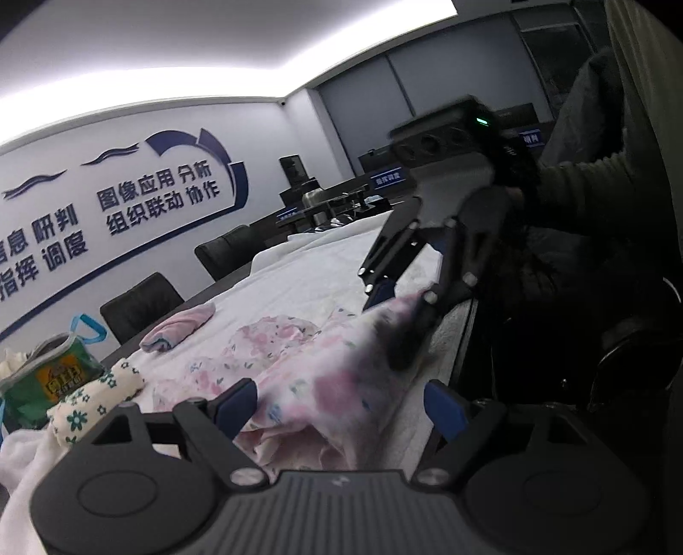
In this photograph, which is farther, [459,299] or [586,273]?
[586,273]

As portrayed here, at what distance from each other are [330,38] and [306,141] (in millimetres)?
1620

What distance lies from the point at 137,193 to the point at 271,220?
143.4 centimetres

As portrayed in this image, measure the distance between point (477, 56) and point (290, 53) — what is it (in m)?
2.445

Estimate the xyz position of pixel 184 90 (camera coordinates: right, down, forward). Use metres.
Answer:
(-1.752, -2.431, 2.584)

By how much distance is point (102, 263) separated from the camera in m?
2.076

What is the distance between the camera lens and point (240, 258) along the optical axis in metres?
1.913

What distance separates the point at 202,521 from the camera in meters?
0.041

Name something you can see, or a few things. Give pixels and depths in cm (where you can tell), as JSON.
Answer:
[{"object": "pink floral garment", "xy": [299, 376]}, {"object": "folded pink cloth", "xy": [179, 327], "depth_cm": 55.7}, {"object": "white towel-covered table", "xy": [307, 278]}]

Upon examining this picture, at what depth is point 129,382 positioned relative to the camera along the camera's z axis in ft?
1.222

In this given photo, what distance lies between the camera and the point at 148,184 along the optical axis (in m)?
2.448

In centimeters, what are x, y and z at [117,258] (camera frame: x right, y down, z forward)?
(-192.1, -43.9, 220.3)

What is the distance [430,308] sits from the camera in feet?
0.626

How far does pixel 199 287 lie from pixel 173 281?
28.5 centimetres

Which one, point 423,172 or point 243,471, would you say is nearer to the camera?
point 243,471

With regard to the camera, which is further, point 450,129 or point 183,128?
point 183,128

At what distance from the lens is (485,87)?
3023 millimetres

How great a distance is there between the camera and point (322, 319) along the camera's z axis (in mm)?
372
